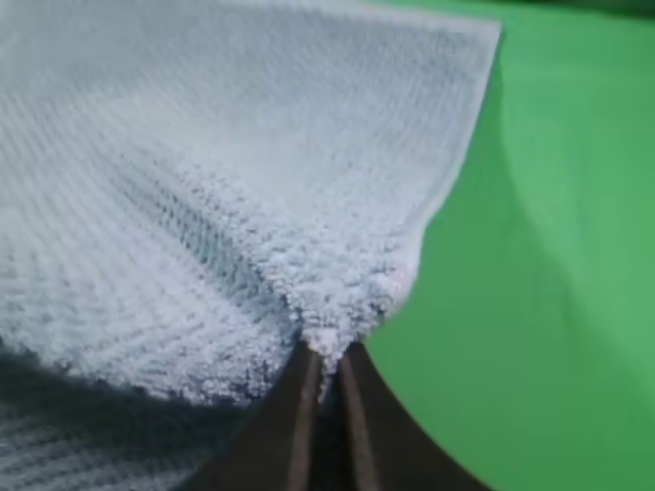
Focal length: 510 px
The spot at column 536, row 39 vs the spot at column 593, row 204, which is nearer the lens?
spot at column 593, row 204
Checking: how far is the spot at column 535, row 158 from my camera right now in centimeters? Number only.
32.3
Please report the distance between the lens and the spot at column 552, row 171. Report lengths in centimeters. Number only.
31.9
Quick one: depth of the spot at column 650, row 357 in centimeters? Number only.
27.2
